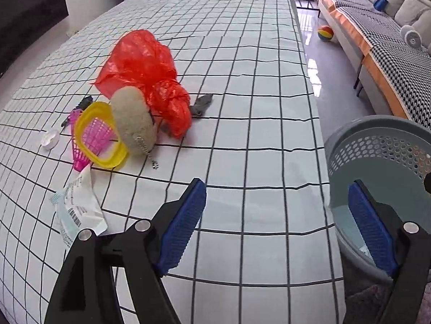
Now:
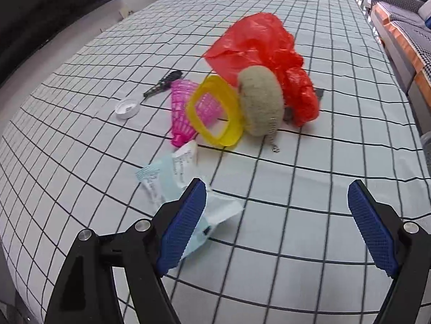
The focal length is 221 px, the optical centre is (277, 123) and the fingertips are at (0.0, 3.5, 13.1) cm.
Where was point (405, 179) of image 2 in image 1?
[297, 186]
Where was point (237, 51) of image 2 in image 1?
[115, 74]
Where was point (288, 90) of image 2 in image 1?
[156, 105]
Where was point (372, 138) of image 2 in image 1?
[259, 141]
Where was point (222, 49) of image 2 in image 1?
[105, 74]
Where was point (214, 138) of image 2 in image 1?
[101, 161]
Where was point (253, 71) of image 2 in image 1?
[119, 93]
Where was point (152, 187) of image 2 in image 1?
[57, 211]
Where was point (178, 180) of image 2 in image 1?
[69, 203]
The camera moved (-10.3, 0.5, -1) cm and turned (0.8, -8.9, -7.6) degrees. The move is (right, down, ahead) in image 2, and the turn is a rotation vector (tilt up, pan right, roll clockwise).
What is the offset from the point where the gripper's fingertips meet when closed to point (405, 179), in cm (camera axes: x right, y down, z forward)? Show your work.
In image 1: (297, 186)
Lens distortion: too large to triangulate
Depth by eye ≈ 21.6 cm
Right of the camera ≈ 14.6 cm
Down from the camera ≈ 6.3 cm
From the fingertips = (right, down, depth) - fingertips = (14.6, 6.3, 21.6) - (0.0, 3.5, 13.1) = (14.6, 2.8, 8.5) cm
Between the fingers? no
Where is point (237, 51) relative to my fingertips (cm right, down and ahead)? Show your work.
In image 1: (115, 74)
Lens distortion: too large to triangulate
Depth by eye ≈ 24.3 cm
Right of the camera ≈ -4.6 cm
Down from the camera ≈ -8.3 cm
From the fingertips = (right, down, depth) - fingertips = (-4.6, -8.3, 24.3) - (0.0, 3.5, 13.1) = (-4.6, -11.8, 11.2) cm
Between the fingers? no
